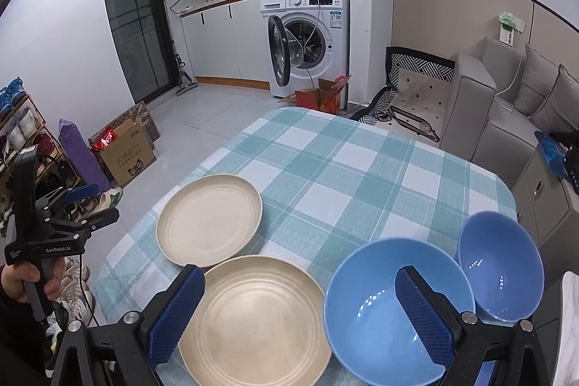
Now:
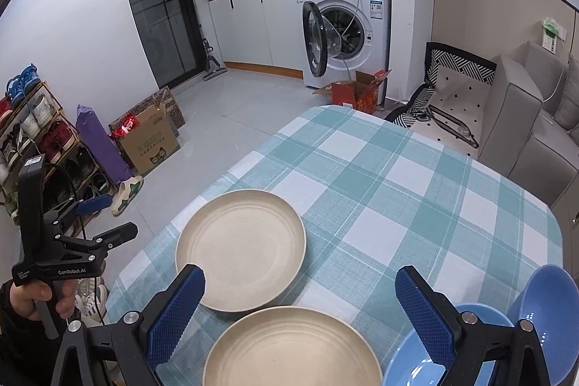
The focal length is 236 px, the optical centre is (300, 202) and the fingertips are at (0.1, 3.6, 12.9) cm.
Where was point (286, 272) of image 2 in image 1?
[246, 236]
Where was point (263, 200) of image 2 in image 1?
[228, 182]
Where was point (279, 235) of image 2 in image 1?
[241, 208]
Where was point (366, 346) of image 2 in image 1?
[317, 287]
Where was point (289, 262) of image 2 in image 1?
[249, 228]
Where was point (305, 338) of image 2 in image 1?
[263, 285]
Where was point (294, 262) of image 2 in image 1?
[253, 227]
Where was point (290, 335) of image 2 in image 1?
[250, 283]
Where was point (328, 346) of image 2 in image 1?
[283, 290]
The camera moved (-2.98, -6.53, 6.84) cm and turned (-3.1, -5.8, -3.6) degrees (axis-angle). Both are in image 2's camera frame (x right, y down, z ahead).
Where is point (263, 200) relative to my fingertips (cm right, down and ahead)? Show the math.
Same point in image 1: (228, 182)
Lens distortion: small
Without the rotation = (228, 182) rotated by (3.1, 5.8, 3.6) degrees = (255, 166)
Disparity in y = 166 - 200 = -34 px
Pixels from centre = 166 - 202 = -36 px
Depth = (focal length · move down - pixels from centre · move ahead) / disparity = (236 · (-6.53) - (-36) · 6.84) / (-34) = (-1541.08 - (-246.24)) / (-34) = -1294.84 / (-34) = 38.1 cm
Right of the camera = (x - centre x) · depth / focal length = (263 - 300) · 38.1 / 236 = -6.0 cm
Down from the camera = (y - centre y) · depth / focal length = (200 - 202) · 38.1 / 236 = -0.3 cm
Offset = (right, down, depth) - fingertips = (-6.0, -0.3, 38.1) - (0.1, 3.6, 12.9) = (-6.1, -3.9, 25.2) cm
Between the fingers? no
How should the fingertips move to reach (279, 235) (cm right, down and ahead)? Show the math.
Same point in image 1: (241, 208)
Lens distortion: small
Without the rotation = (241, 208) rotated by (3.1, 5.8, 3.6) degrees = (266, 192)
Disparity in y = 192 - 235 = -43 px
Pixels from centre = 192 - 202 = -10 px
Depth = (focal length · move down - pixels from centre · move ahead) / disparity = (236 · (-6.53) - (-10) · 6.84) / (-43) = (-1541.08 - (-68.4)) / (-43) = -1472.68 / (-43) = 34.2 cm
Right of the camera = (x - centre x) · depth / focal length = (279 - 300) · 34.2 / 236 = -3.0 cm
Down from the camera = (y - centre y) · depth / focal length = (235 - 202) · 34.2 / 236 = 4.8 cm
Offset = (right, down, depth) - fingertips = (-3.0, 4.8, 34.2) - (0.1, 3.6, 12.9) = (-3.1, 1.2, 21.3) cm
Between the fingers? no
